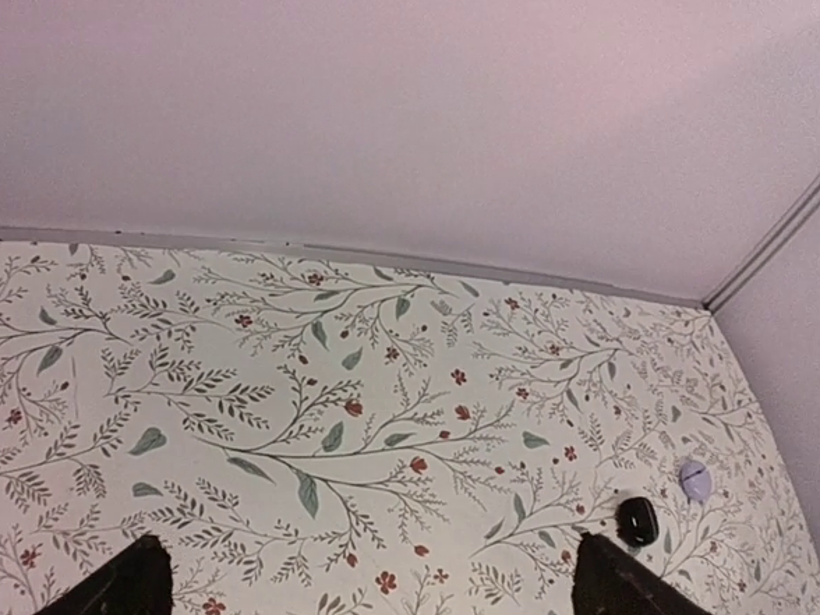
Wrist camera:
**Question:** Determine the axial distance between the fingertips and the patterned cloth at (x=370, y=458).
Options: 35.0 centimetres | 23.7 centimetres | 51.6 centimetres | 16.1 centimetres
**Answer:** 23.7 centimetres

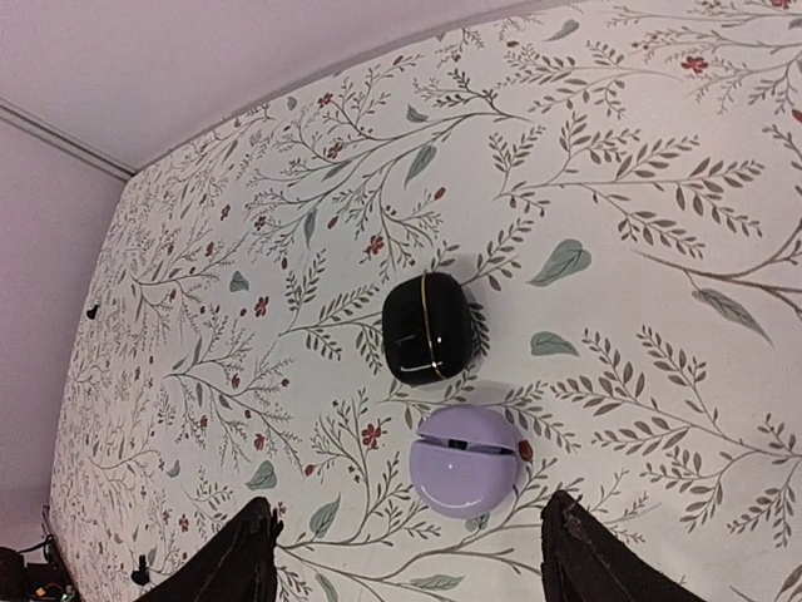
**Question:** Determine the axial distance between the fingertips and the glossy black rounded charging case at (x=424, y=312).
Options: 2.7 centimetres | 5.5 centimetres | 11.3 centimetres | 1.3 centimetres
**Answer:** 11.3 centimetres

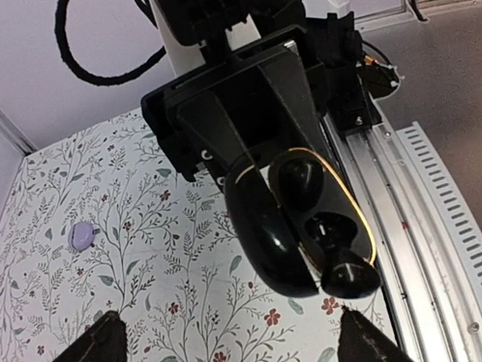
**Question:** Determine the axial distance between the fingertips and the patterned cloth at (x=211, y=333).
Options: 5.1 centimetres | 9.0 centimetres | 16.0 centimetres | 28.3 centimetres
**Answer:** 16.0 centimetres

